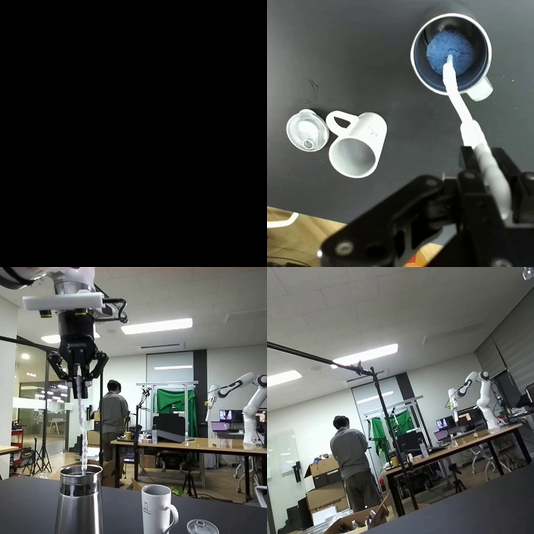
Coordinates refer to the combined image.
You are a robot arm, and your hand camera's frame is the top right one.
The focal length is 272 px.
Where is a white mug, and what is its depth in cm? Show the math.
Pixel: (375, 139)
Opposite edges: (331, 144), (383, 146)
Span in the image = √((383 − 331)² + (146 − 144)²) = 52 px
Physical span ≈ 8.8 cm
Depth = focal length × physical span / span in the image = 272 × 8.8 / 52 = 46.0 cm
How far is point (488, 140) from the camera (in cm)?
58.9
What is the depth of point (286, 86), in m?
0.547
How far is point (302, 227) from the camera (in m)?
1.794
